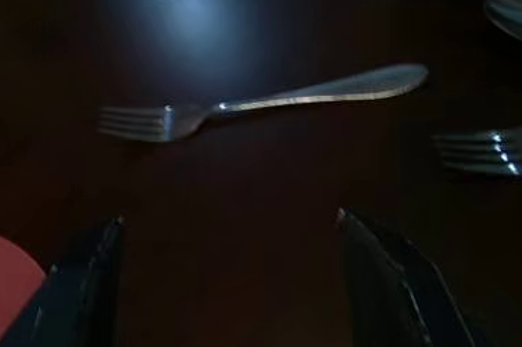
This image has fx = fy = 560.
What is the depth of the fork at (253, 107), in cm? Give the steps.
Physical size ≈ 17.3 cm
Endpoints: (99, 130), (423, 82)
Size in the image = √((423 − 99)² + (130 − 82)²) = 328 px
Distance = focal length × physical size / size in the image = 560 × 17.3 / 328 = 29.5 cm
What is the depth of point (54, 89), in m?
0.364
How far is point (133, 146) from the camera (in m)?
0.308
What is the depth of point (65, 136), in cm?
33.2
